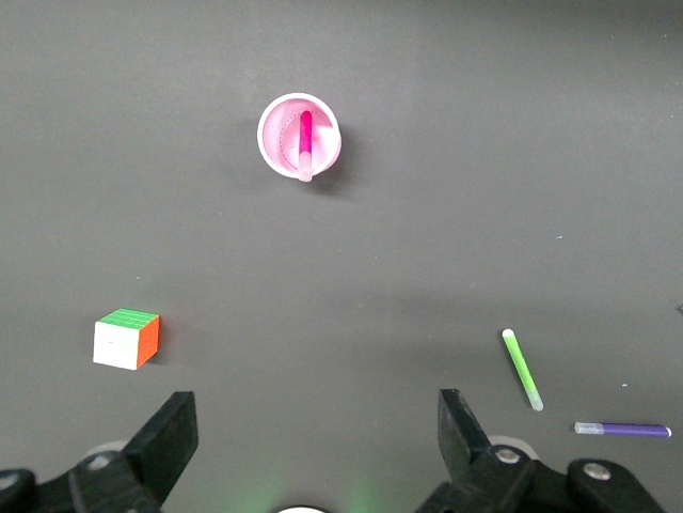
From where the picture was taken, point (522, 252) is about 56 cm away.
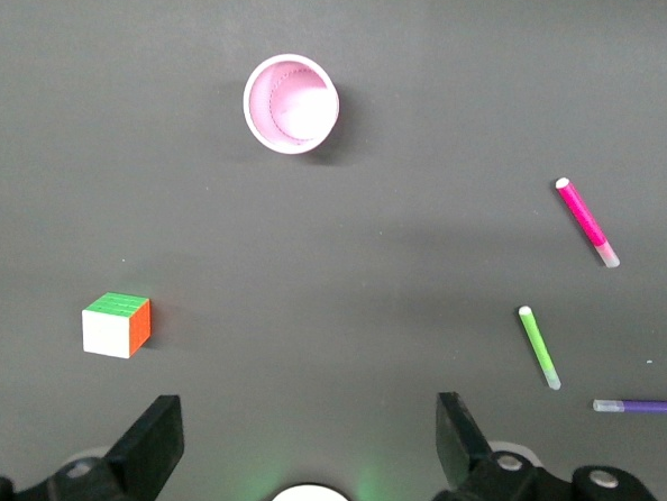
From where the picture was taken, point (286, 278) is about 57 cm away.
